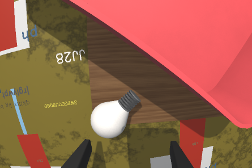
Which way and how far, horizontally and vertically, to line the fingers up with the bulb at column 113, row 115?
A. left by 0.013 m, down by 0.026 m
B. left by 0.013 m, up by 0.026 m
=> B
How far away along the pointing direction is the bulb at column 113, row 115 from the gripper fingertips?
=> 0.007 m
